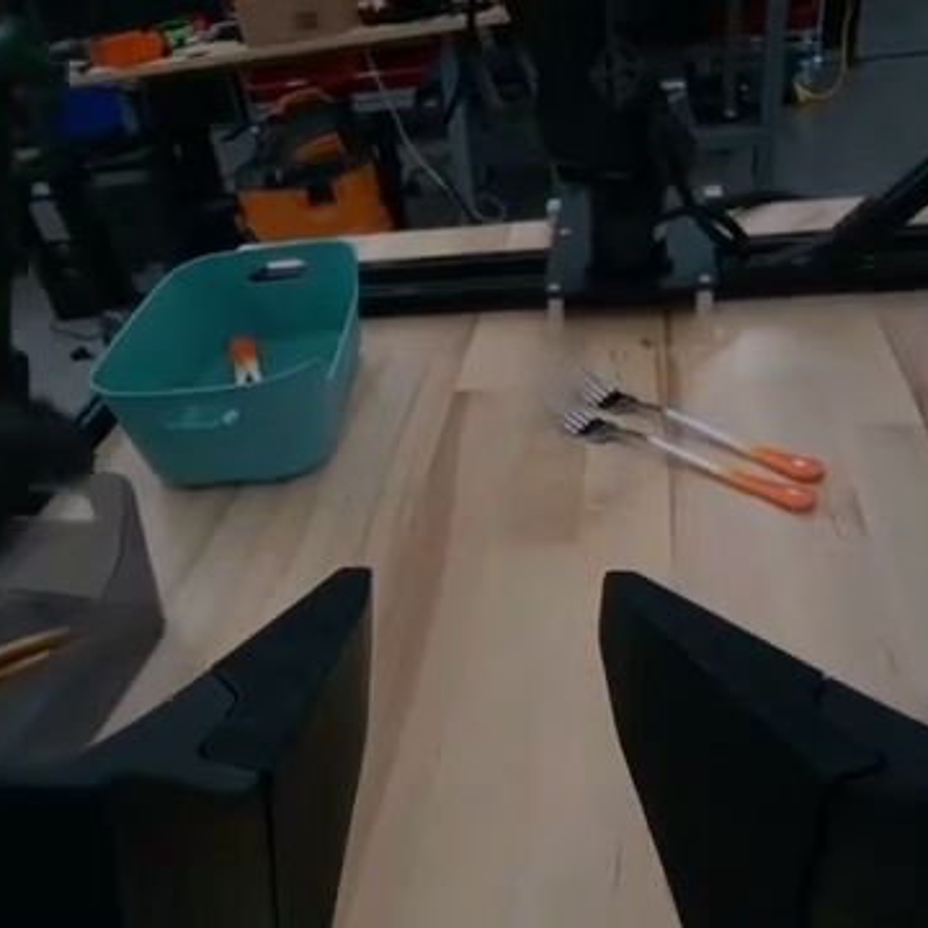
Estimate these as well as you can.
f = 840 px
Compute the distance along the gripper's forward axis from the finger tips to the orange-handled fork @ (795,465). Give it in m.
0.326 m
Compute the distance along the gripper's forward axis from the finger tips to the teal bin @ (217,429). Give it in m.
0.364 m
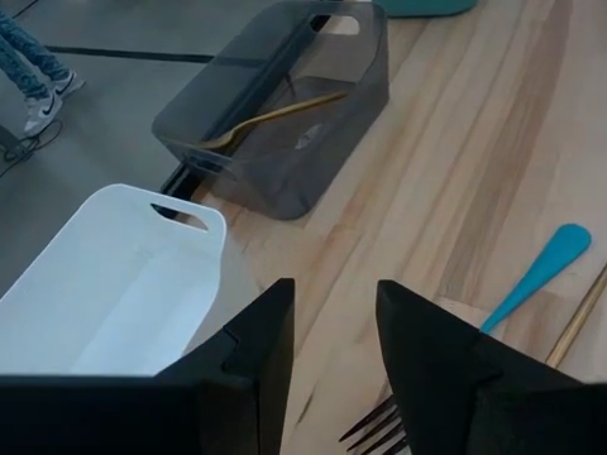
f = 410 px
Compute the distance along the gripper's forward axis from the finger tips to the gold utensil @ (570,333). Give it in m.
0.103 m
Compute the distance along the gripper's forward axis from the finger tips to the grey bin @ (286,63). Give it in m.
0.394 m
